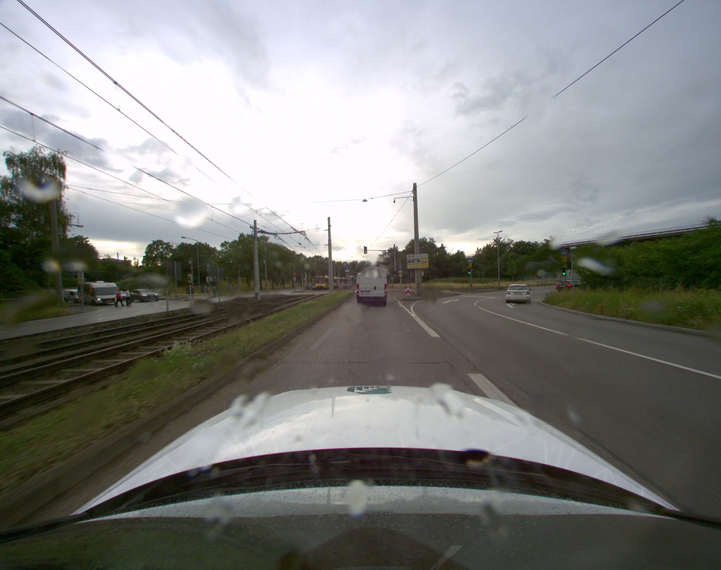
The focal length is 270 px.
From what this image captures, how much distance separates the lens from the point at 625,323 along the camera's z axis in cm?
961

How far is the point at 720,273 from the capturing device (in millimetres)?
14305

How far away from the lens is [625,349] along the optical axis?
5.80m

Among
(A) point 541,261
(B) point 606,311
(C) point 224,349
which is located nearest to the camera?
(C) point 224,349

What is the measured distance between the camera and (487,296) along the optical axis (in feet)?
87.0

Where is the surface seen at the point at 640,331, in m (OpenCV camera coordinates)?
(8.17, 1.41, 8.01)

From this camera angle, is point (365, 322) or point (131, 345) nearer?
point (131, 345)

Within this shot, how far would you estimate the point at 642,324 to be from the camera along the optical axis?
931 centimetres

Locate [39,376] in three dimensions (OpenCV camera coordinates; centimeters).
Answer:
(-627, 176, 518)

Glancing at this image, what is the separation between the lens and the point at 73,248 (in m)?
36.7

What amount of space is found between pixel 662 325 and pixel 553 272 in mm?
60117

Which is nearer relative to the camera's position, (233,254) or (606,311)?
(606,311)

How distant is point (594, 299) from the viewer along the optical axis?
12.5 meters

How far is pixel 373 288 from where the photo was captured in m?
17.1

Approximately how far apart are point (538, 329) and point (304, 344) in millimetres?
7175

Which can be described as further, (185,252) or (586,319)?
(185,252)

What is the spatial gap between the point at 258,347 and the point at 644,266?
92.1 feet

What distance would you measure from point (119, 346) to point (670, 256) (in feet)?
89.4

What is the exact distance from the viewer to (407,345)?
6440 mm

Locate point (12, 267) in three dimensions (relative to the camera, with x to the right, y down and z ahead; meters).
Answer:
(-35.64, -1.57, 27.20)

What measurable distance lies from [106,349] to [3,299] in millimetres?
30143

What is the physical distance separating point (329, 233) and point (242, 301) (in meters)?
11.6

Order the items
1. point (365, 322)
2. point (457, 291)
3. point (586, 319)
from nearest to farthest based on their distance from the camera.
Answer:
point (365, 322) < point (586, 319) < point (457, 291)
